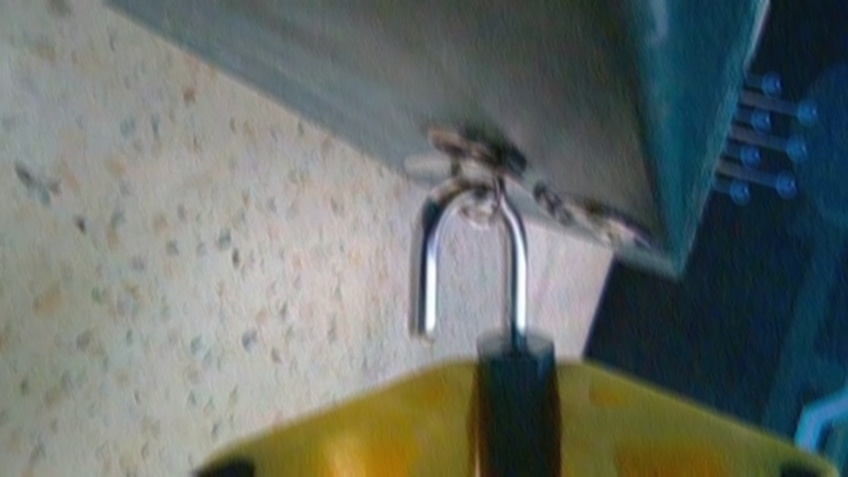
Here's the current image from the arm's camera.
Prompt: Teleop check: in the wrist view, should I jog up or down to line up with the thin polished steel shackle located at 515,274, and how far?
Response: Up: 1.4 cm.

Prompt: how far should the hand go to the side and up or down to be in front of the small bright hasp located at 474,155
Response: Left: 0.6 cm / up: 3.1 cm.

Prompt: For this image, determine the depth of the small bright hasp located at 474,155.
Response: About 9.3 cm.

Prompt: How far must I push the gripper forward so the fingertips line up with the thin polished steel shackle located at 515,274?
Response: About 1.0 cm.

